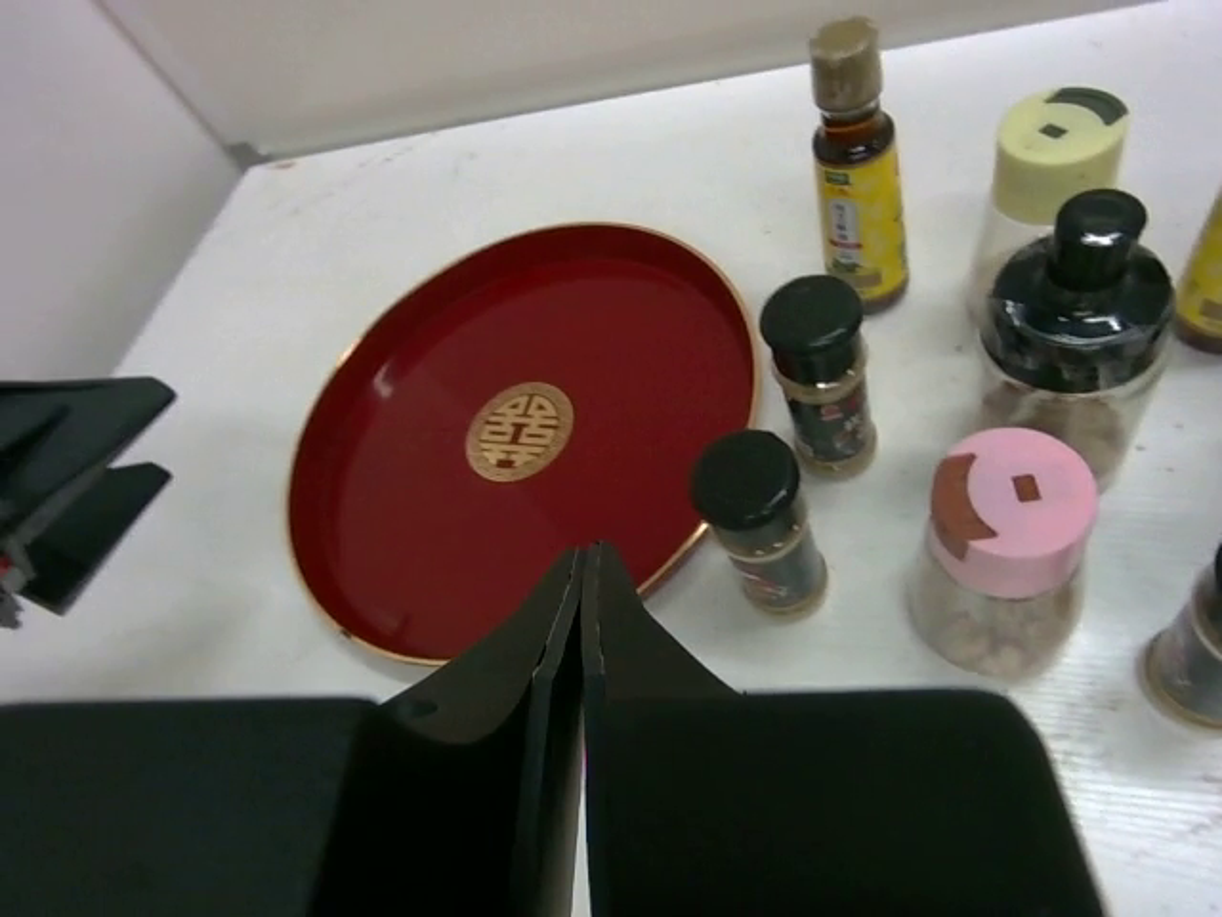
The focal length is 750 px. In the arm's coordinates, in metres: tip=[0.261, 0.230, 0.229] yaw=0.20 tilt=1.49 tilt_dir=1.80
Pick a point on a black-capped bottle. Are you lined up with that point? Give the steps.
Black-capped bottle: at (812, 316)
Going straight down, the gripper lands at: (784, 780)
Gap right in the picture ~ 0.051 m
Gap up in the picture ~ 0.148 m
Picture right, in the arm's axes = (cos(yaw), sin(yaw)) = (cos(0.20), sin(0.20)) = (0.980, 0.199)
Picture up, in the arm's axes = (-sin(yaw), cos(yaw)) = (-0.199, 0.980)
Move = gap right * picture right + gap up * picture up = 0.051 * (0.980, 0.199) + 0.148 * (-0.199, 0.980) = (0.021, 0.155) m
Target = tip + move = (0.261, 0.230) + (0.021, 0.155) = (0.282, 0.385) m
Length of the move = sqrt(0.021**2 + 0.155**2) = 0.156 m
Lined up (within 0.02 m)? 0.156 >= 0.02, so no
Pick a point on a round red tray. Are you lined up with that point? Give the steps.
Round red tray: at (527, 409)
Going straight down, the gripper lands at: (784, 780)
Gap right in the picture ~ -0.125 m
Gap up in the picture ~ 0.223 m
Picture right, in the arm's axes = (cos(yaw), sin(yaw)) = (cos(0.20), sin(0.20)) = (0.980, 0.199)
Picture up, in the arm's axes = (-sin(yaw), cos(yaw)) = (-0.199, 0.980)
Move = gap right * picture right + gap up * picture up = -0.125 * (0.980, 0.199) + 0.223 * (-0.199, 0.980) = (-0.167, 0.194) m
Target = tip + move = (0.261, 0.230) + (-0.167, 0.194) = (0.094, 0.424) m
Length of the move = sqrt((-0.167)**2 + 0.194**2) = 0.256 m
Lined up (within 0.02 m)? 0.256 >= 0.02, so no
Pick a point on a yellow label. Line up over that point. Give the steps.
Yellow label: at (860, 195)
Going straight down, the gripper lands at: (784, 780)
Gap right in the picture ~ 0.085 m
Gap up in the picture ~ 0.232 m
Picture right, in the arm's axes = (cos(yaw), sin(yaw)) = (cos(0.20), sin(0.20)) = (0.980, 0.199)
Picture up, in the arm's axes = (-sin(yaw), cos(yaw)) = (-0.199, 0.980)
Move = gap right * picture right + gap up * picture up = 0.085 * (0.980, 0.199) + 0.232 * (-0.199, 0.980) = (0.037, 0.244) m
Target = tip + move = (0.261, 0.230) + (0.037, 0.244) = (0.298, 0.474) m
Length of the move = sqrt(0.037**2 + 0.244**2) = 0.247 m
Lined up already (within 0.02 m)? 0.247 >= 0.02, so no
